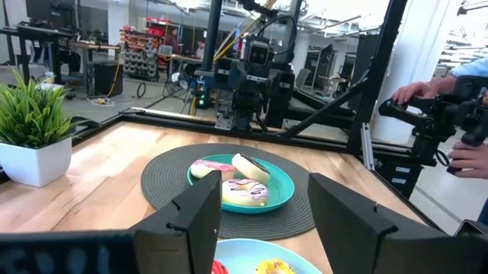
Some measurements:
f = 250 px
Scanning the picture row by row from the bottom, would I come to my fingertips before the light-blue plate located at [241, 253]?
no
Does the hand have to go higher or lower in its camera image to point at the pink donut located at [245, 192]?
down
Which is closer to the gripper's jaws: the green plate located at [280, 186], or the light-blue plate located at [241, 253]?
the light-blue plate
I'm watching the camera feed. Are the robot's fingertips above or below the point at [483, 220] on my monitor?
above
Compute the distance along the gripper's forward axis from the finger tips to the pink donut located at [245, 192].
approx. 0.213 m
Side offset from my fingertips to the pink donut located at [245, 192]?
0.013 m left
